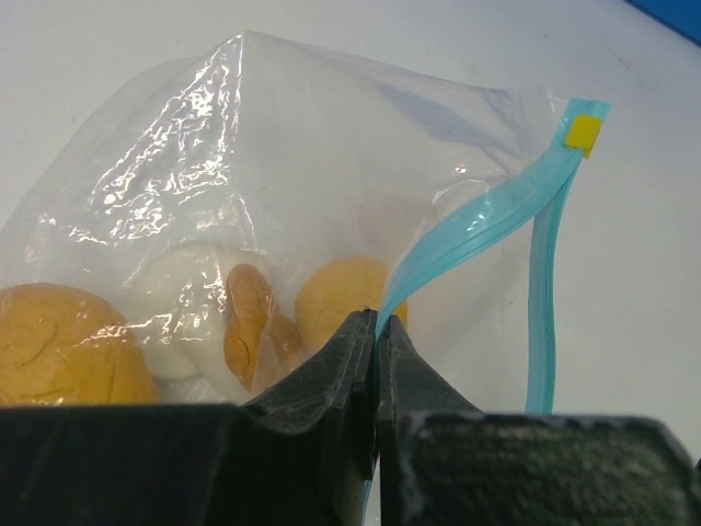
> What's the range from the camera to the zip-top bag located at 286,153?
The camera is 11.6 inches from the zip-top bag located at 286,153.
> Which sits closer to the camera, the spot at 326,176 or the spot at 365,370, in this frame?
The spot at 365,370, I think.
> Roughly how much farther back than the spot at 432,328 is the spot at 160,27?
By about 2.5 inches.
